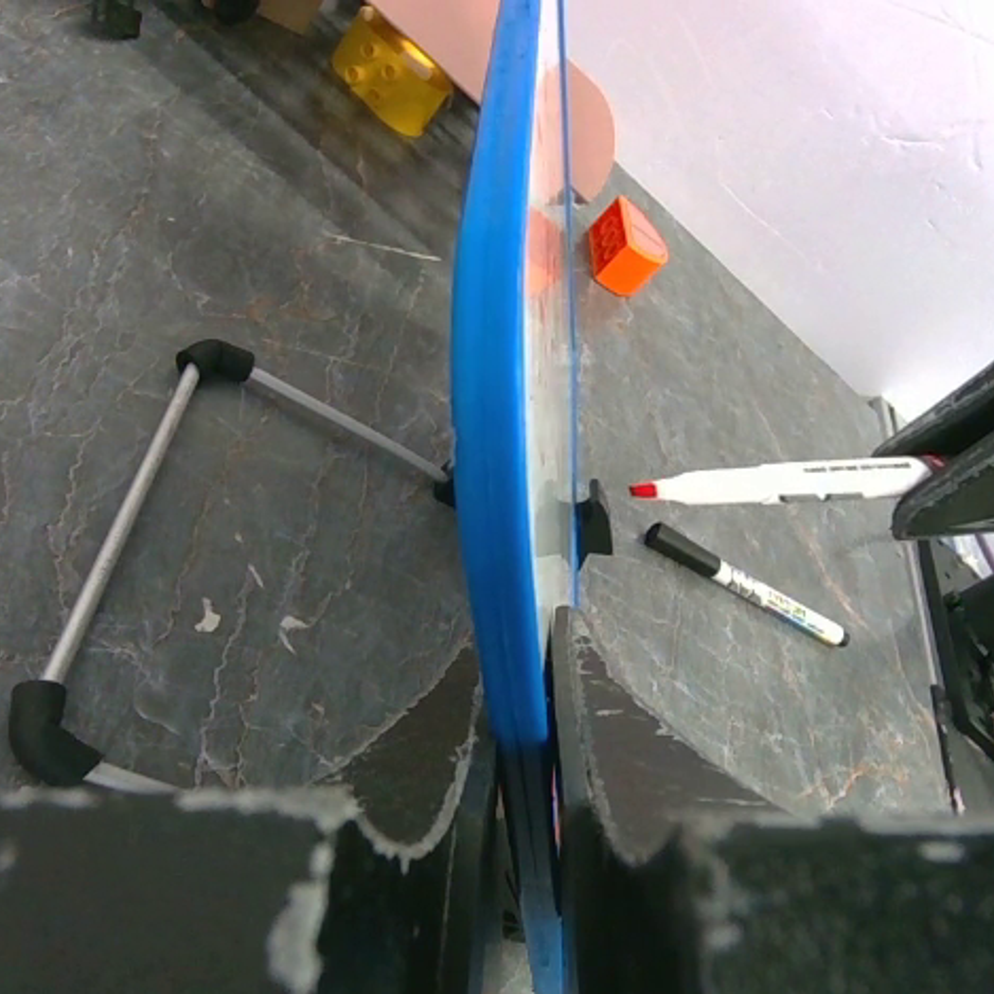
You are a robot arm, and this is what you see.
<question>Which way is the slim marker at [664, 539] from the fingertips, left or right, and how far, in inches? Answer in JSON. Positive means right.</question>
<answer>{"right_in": 2.2}</answer>
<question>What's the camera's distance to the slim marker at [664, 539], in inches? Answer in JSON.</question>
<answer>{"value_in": 16.5}</answer>
